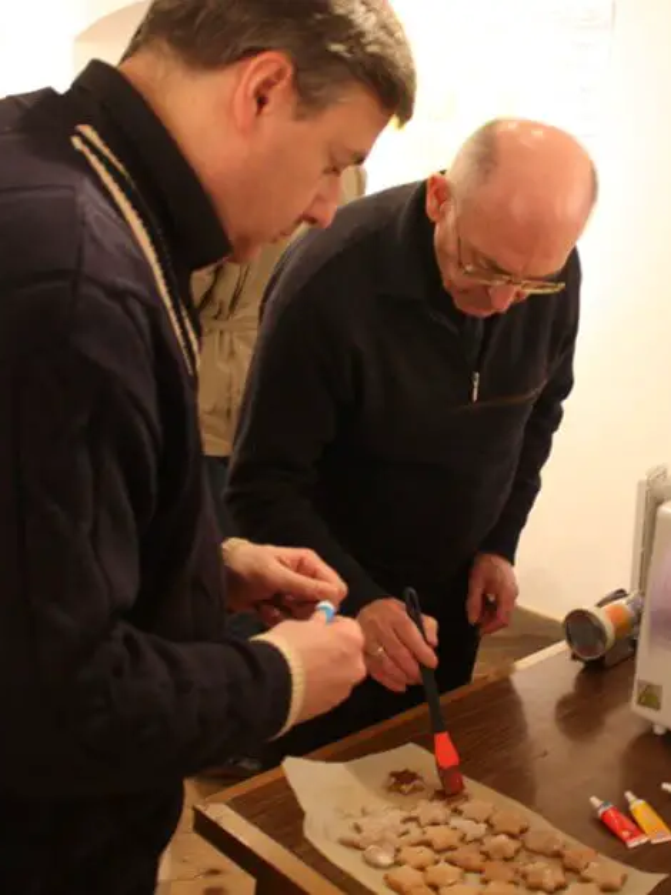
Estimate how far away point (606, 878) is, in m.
1.058
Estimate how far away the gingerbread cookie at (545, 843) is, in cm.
111.4
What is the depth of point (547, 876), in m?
1.058
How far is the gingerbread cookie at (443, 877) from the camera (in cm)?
105.2
